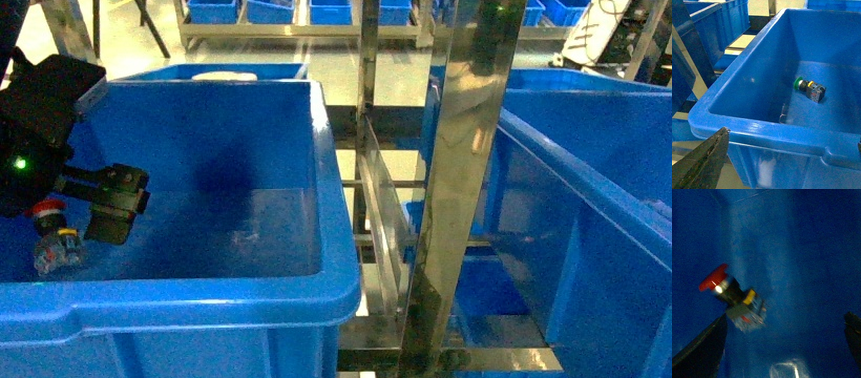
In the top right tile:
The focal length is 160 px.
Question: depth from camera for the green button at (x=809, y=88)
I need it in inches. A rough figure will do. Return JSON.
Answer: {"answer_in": 15}

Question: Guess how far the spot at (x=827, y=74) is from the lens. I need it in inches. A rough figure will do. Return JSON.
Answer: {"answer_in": 19}

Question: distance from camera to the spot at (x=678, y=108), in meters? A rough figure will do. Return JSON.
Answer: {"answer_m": 0.38}

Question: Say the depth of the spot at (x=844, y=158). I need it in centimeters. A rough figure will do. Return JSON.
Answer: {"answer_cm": 10}

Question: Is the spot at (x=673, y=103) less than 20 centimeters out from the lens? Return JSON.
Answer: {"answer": false}

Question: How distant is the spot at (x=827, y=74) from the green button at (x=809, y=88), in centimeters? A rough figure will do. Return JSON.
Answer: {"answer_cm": 15}

